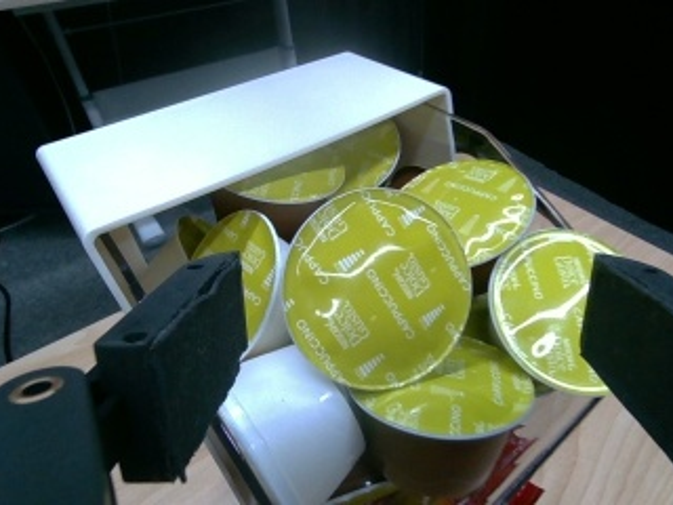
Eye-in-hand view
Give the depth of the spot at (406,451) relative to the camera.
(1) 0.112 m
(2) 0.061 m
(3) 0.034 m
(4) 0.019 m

1

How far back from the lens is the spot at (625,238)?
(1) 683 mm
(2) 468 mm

2

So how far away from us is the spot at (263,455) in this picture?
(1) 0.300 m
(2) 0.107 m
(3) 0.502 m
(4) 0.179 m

2

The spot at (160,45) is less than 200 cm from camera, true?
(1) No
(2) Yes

2

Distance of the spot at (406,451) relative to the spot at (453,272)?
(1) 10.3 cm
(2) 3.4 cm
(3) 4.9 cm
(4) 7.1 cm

3

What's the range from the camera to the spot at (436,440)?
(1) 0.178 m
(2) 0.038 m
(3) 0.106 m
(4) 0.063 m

3

